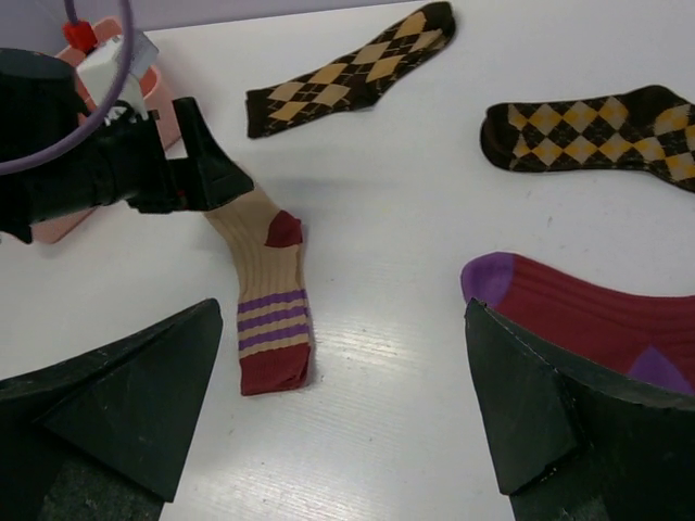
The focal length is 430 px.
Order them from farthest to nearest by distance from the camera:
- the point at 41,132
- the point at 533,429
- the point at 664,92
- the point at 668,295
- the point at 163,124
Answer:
1. the point at 163,124
2. the point at 664,92
3. the point at 668,295
4. the point at 41,132
5. the point at 533,429

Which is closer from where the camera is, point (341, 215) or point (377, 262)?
point (377, 262)

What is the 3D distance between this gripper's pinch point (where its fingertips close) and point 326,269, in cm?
32.0

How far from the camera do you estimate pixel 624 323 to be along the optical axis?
353mm

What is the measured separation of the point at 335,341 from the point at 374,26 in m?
0.436

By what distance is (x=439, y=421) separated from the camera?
1.236 ft

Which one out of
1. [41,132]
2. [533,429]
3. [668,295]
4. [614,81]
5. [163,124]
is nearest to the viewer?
[533,429]

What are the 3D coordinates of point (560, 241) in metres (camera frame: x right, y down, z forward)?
(0.195, -0.016, 0.404)

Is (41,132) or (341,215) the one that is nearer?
(41,132)

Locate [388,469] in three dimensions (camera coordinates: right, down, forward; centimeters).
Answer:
(2.8, 18.6, 37.4)

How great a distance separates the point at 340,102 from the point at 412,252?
22.9 cm

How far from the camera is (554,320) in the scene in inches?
14.51

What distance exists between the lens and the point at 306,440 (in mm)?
404

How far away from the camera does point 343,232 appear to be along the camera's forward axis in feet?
1.570

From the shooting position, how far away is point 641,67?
0.447m

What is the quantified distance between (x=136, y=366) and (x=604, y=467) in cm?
9.2

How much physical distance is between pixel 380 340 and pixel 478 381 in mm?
293

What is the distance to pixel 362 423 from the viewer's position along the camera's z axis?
39.5 cm

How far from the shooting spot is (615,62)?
45.8 cm

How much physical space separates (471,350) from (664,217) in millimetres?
352

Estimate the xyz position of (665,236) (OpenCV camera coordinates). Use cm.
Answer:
(27.7, -2.0, 37.8)

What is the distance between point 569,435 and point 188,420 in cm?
9.9

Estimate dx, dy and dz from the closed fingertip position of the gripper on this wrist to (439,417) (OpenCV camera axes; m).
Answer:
(0.079, 0.123, 0.229)

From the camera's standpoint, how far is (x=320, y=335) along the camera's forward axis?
0.441 metres

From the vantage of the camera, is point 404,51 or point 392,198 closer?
point 392,198

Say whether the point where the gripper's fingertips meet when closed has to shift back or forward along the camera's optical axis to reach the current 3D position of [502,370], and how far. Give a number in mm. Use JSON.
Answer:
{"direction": "back", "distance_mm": 40}

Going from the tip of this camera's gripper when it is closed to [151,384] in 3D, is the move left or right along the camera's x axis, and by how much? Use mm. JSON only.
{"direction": "left", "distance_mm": 43}
